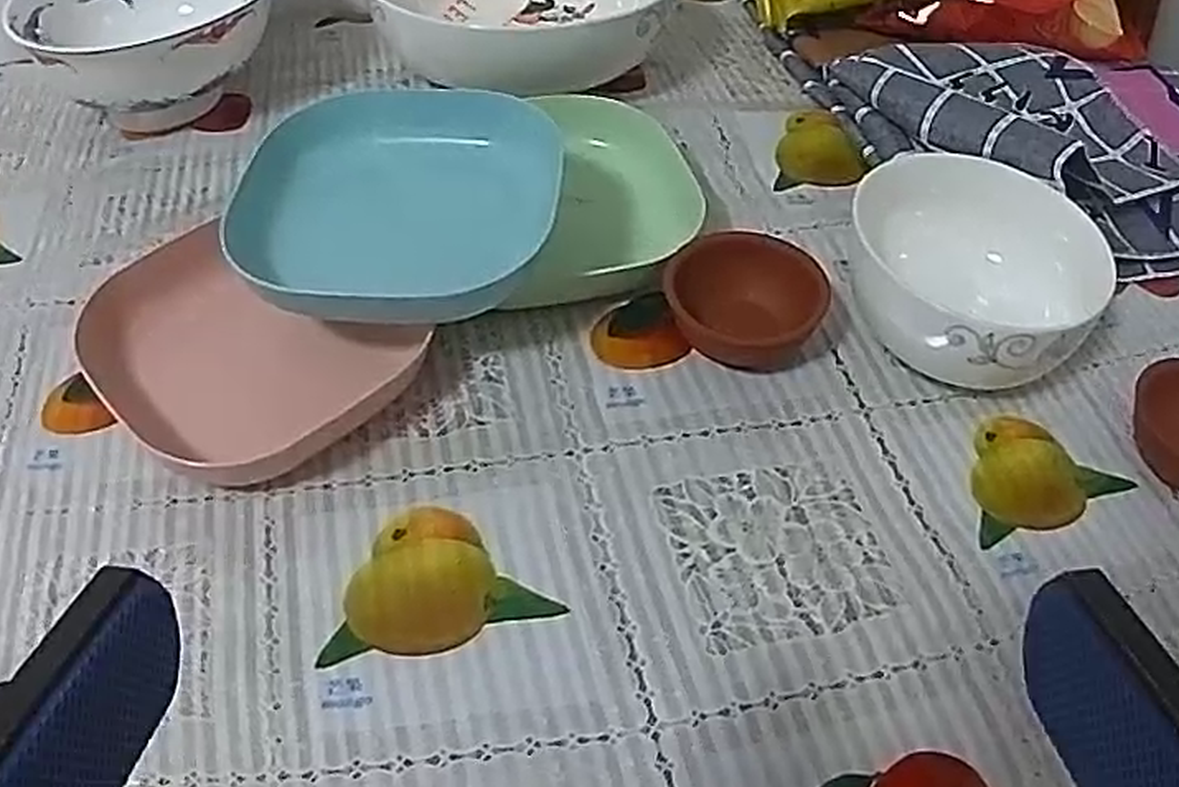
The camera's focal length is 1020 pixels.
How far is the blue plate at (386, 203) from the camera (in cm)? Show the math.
True span ≈ 14.5 cm
Opposite edges: (228, 206), (556, 206)
Span in the image = 556 - 228 = 328 px
Distance = focal length · true span / span in the image = 1020 · 14.5 / 328 = 45.1 cm
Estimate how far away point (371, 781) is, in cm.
28.8
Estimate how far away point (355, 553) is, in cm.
35.6
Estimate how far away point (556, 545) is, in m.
0.364
